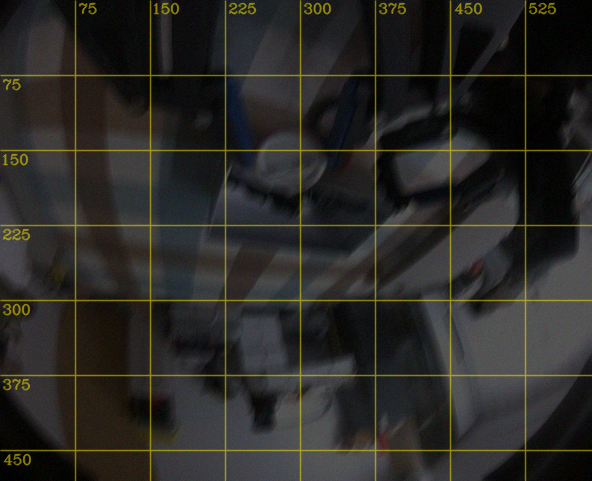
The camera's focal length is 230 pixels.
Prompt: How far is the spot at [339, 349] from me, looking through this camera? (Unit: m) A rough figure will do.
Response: 1.9

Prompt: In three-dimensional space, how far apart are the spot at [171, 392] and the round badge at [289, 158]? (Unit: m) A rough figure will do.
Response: 1.8

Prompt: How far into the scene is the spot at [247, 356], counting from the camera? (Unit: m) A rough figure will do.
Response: 1.4

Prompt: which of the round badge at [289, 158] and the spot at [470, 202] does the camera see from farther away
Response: spot at [470, 202]

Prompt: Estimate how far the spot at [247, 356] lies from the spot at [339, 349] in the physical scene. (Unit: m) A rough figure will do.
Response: 0.9

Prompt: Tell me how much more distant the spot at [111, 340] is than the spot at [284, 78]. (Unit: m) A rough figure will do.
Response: 1.2

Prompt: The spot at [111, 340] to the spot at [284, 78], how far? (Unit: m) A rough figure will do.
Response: 2.3

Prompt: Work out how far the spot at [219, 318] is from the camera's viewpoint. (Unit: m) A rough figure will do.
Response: 1.3

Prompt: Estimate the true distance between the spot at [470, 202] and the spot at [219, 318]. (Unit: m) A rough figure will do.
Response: 1.4

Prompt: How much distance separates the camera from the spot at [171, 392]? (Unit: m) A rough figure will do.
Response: 1.1

